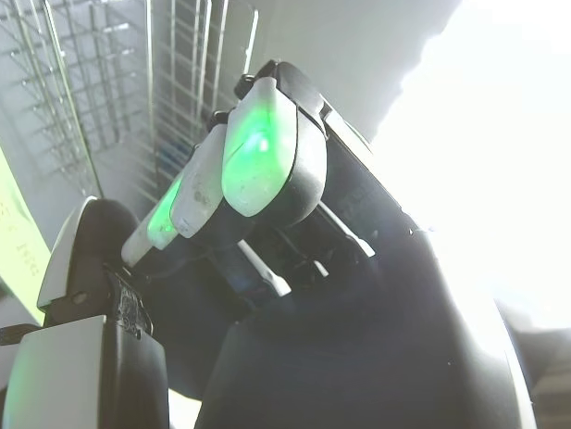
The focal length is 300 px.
At what distance from the camera does pixel (x=126, y=32) appear? No need to be exact. Answer in a sentence.

Relative to the camera, pixel (x=126, y=32) sits at a depth of 31 cm.

the depth at pixel (x=337, y=39)? No need to be exact. Answer in a sentence.

The camera sees pixel (x=337, y=39) at a depth of 35 cm.

Is it more than 70 cm from the camera to pixel (x=476, y=101)?

No

Pick the farther one: pixel (x=235, y=58) or pixel (x=123, y=74). Answer in a sentence.

Of pixel (x=235, y=58) and pixel (x=123, y=74), the more distant from the viewpoint is pixel (x=235, y=58).

